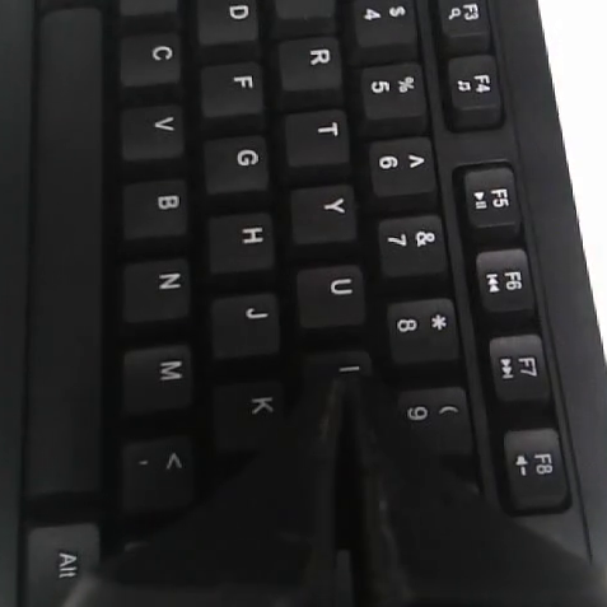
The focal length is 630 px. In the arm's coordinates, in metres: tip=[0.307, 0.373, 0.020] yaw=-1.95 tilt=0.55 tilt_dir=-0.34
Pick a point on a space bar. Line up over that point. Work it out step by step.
Space bar: pixel (62, 458)
Where the gripper would land: (344, 452)
Gap right in the image ≈ -0.058 m
Gap up in the image ≈ -0.002 m
Image right, in the arm's axes = (cos(yaw), sin(yaw)) = (cos(-1.95), sin(-1.95)) = (-0.370, -0.929)
Image up, in the arm's axes = (-sin(yaw), cos(yaw)) = (0.929, -0.370)
Move = gap right × image right + gap up × image up = -0.058 × (-0.370, -0.929) + (-0.002) × (0.929, -0.370) = (0.020, 0.055) m
New position = tip + move = (0.307, 0.373) + (0.020, 0.055) = (0.327, 0.428) m
Length of the move = √(0.020² + 0.055²) = 0.059 m
Lined up before the move (within 0.02 m)? 0.059 ≥ 0.02, so no
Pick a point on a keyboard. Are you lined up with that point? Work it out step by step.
Keyboard: pixel (229, 202)
Where the gripper would land: (344, 452)
Gap right in the image ≈ -0.027 m
Gap up in the image ≈ 0.055 m
Image right, in the arm's axes = (cos(yaw), sin(yaw)) = (cos(-1.95), sin(-1.95)) = (-0.370, -0.929)
Image up, in the arm's axes = (-sin(yaw), cos(yaw)) = (0.929, -0.370)
Move = gap right × image right + gap up × image up = -0.027 × (-0.370, -0.929) + 0.055 × (0.929, -0.370) = (0.061, 0.005) m
New position = tip + move = (0.307, 0.373) + (0.061, 0.005) = (0.368, 0.378) m
Length of the move = √(0.061² + 0.005²) = 0.061 m
Lined up (within 0.02 m)? 0.061 ≥ 0.02, so no
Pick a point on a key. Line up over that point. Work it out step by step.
Key: pixel (155, 372)
Where the gripper would land: (344, 452)
Gap right in the image ≈ -0.040 m
Gap up in the image ≈ 0.016 m
Image right, in the arm's axes = (cos(yaw), sin(yaw)) = (cos(-1.95), sin(-1.95)) = (-0.370, -0.929)
Image up, in the arm's axes = (-sin(yaw), cos(yaw)) = (0.929, -0.370)
Move = gap right × image right + gap up × image up = -0.040 × (-0.370, -0.929) + 0.016 × (0.929, -0.370) = (0.030, 0.031) m
New position = tip + move = (0.307, 0.373) + (0.030, 0.031) = (0.337, 0.404) m
Length of the move = √(0.030² + 0.031²) = 0.043 m
Lined up before the move (within 0.02 m)? 0.043 ≥ 0.02, so no
